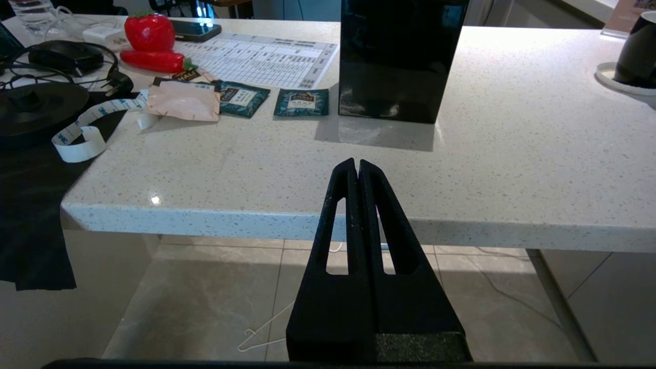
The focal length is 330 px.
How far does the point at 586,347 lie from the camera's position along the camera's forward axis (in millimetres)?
1023

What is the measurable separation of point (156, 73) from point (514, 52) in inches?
25.98

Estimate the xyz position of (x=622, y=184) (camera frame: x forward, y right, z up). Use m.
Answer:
(0.362, 0.324, 0.007)

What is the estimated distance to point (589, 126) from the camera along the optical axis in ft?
1.472

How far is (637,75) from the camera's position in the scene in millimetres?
510

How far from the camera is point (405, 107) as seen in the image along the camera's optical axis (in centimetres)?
43.4

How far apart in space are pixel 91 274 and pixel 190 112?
864 millimetres

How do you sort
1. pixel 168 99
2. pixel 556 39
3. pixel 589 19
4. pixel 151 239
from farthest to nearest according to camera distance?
pixel 151 239 → pixel 589 19 → pixel 556 39 → pixel 168 99

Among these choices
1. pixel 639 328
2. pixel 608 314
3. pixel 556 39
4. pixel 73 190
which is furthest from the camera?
pixel 608 314

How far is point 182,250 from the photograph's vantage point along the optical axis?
131.9cm

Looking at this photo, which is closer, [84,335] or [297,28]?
[297,28]

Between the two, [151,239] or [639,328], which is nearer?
[639,328]

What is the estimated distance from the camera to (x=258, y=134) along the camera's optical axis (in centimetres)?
42.0

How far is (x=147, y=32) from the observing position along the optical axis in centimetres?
56.2

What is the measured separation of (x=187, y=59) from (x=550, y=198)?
21.25 inches

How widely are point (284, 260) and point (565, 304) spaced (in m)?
0.991

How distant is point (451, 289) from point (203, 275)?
916 mm

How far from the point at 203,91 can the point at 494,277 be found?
3.969ft

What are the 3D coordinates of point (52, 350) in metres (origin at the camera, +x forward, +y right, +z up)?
(0.873, -0.727, -0.423)

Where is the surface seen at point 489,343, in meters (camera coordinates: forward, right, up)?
(1.076, 0.526, -0.499)

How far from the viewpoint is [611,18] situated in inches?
28.44

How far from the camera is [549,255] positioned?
1.172 metres

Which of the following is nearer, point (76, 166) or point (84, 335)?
point (76, 166)
